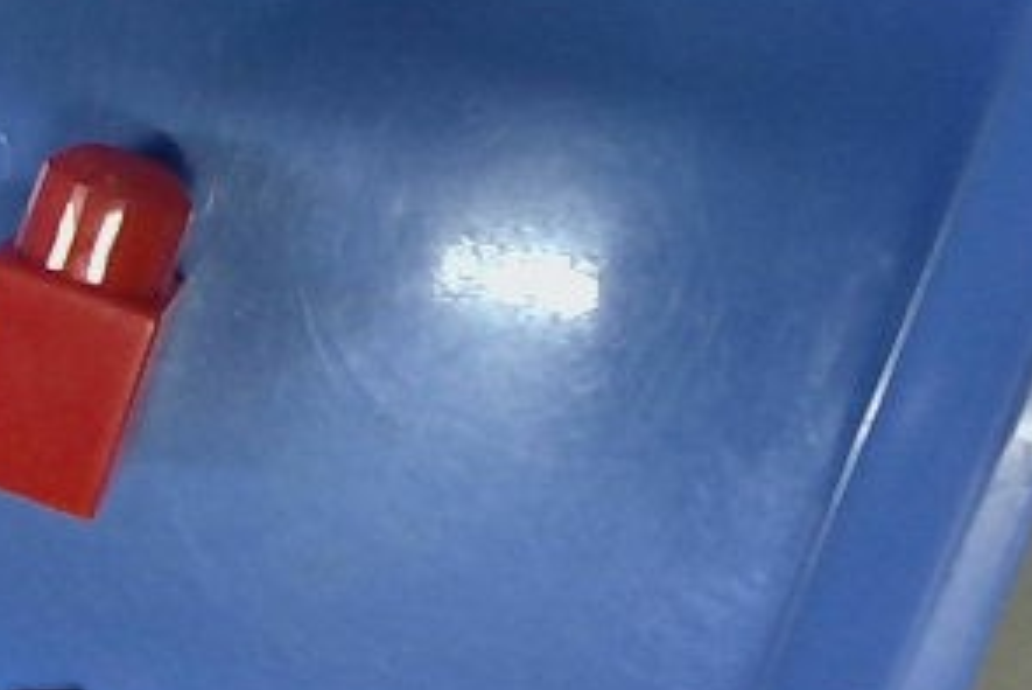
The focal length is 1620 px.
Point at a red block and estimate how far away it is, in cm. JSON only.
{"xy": [64, 309], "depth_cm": 26.5}
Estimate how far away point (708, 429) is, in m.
0.301
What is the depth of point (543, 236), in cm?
29.6
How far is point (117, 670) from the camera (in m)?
0.305
